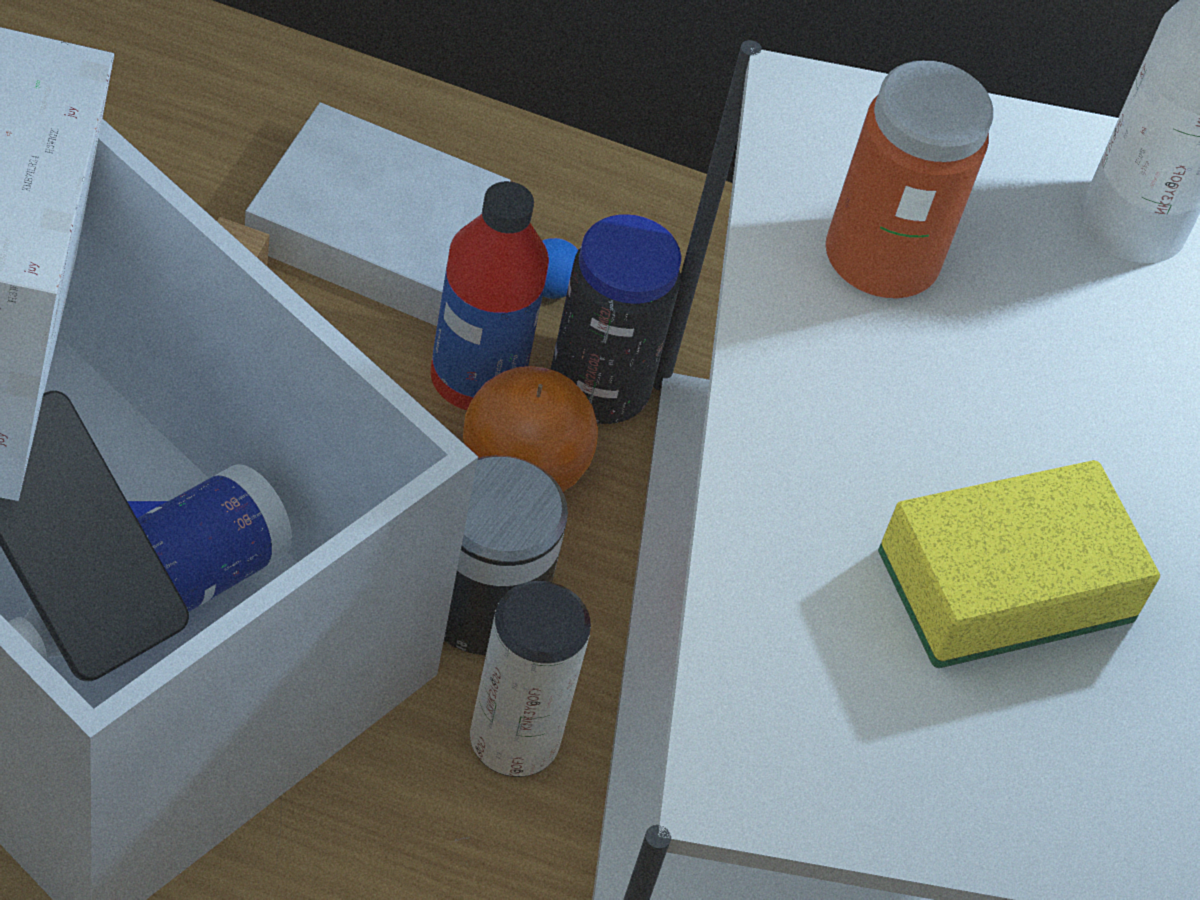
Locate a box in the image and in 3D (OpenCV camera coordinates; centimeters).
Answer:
(368, 210), at (-15.1, -15.6, 175.6)

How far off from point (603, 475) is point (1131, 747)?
0.52 meters

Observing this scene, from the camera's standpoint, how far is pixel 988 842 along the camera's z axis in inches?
48.29

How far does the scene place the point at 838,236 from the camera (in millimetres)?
1397

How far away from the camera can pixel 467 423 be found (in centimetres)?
165.1

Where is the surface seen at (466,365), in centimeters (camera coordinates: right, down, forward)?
(-8.3, -5.3, 168.2)

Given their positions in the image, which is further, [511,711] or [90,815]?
[511,711]

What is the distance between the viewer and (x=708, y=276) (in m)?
1.81

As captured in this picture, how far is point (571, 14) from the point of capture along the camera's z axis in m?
2.01

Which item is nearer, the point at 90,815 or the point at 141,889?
the point at 90,815

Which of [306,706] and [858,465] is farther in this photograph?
[306,706]

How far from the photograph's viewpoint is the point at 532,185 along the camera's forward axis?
183.9cm

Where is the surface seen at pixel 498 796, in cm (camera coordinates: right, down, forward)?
(-5.9, 20.0, 155.6)

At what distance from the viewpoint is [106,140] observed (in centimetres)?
151.5

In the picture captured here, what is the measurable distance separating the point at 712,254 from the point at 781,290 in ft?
1.39

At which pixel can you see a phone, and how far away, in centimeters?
[85,551], 146.7 centimeters

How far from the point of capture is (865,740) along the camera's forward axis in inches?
49.18

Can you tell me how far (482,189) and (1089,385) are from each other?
20.69 inches

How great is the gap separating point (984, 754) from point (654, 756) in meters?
0.35
